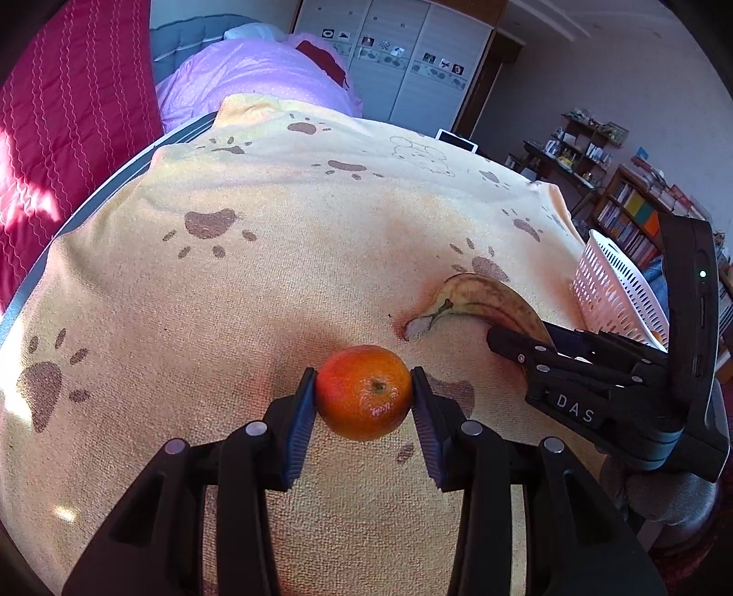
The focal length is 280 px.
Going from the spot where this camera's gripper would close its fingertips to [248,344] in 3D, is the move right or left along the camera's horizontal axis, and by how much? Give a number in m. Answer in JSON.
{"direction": "left", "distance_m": 0.059}

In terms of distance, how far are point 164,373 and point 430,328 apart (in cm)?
15.6

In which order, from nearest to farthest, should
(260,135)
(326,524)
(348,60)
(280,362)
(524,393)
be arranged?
1. (326,524)
2. (280,362)
3. (524,393)
4. (260,135)
5. (348,60)

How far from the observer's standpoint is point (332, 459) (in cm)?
11.2

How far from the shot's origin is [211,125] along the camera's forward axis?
329 mm

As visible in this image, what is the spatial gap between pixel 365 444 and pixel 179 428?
0.087 meters

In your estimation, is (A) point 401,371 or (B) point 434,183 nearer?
(A) point 401,371

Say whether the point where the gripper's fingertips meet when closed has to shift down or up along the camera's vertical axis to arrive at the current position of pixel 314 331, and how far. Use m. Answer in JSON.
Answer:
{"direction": "up", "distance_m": 0.019}

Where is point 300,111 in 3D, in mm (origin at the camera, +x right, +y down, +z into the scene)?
(-101, -307, 370)

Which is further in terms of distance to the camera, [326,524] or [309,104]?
[309,104]

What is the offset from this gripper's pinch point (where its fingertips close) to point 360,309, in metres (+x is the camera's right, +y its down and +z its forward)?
(-0.002, -0.031, 0.041)

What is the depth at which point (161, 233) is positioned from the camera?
0.538 feet

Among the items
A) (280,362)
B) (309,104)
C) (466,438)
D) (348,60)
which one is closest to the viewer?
(466,438)

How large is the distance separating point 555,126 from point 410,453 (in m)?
3.847

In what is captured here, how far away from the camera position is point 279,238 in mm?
191

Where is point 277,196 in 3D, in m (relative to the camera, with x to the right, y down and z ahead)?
(-0.072, -0.089, 0.216)

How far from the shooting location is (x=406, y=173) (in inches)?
12.25

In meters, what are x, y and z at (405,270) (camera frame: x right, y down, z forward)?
(0.031, -0.024, 0.206)

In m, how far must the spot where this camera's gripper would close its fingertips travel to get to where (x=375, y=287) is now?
0.073

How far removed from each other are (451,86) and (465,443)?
13.067 feet

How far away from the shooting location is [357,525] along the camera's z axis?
9.3cm

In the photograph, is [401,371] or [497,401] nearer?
[401,371]

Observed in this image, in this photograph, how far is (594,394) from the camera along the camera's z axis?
0.086 metres

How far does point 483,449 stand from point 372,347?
2.36 inches

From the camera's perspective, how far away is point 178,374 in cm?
11.3

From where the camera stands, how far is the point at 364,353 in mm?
108
